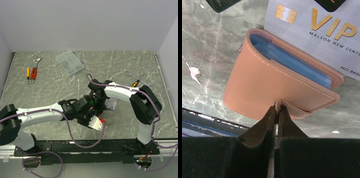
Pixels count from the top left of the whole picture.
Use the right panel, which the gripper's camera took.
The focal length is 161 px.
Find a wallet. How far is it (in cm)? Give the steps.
Position in the image: (269, 85)
Endpoints: (234, 65), (333, 103)
Span in pixels = √((333 - 234)² + (103 - 65)²) = 106 px
Real span ≈ 7.9 cm
Depth = focal length × real span / span in pixels = 161 × 7.9 / 106 = 12.0 cm
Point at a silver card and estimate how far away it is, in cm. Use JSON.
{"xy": [347, 29], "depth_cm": 8.6}
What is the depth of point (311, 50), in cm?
10.5
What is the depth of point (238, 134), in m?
0.318
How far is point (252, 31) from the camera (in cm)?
9.9
